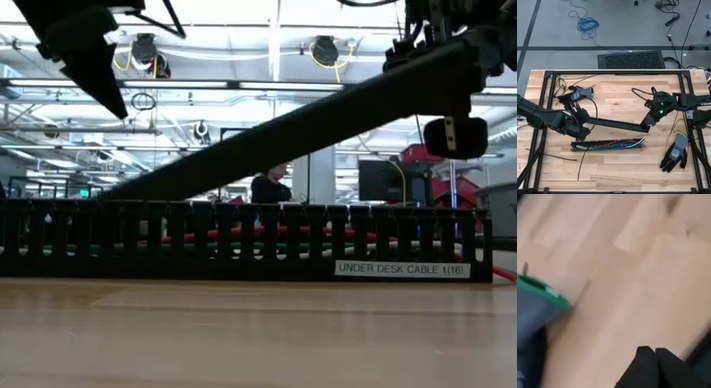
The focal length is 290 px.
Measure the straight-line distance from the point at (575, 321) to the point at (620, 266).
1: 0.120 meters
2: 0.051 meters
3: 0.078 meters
3: 0.078 meters
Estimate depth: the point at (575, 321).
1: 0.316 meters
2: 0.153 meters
1: 0.316 meters
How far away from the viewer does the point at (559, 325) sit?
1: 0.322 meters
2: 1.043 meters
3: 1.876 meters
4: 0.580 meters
1: 0.322 meters
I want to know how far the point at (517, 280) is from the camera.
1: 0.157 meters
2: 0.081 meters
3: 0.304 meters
3: 0.304 meters
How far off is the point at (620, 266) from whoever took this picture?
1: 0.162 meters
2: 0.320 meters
2: 0.320 meters
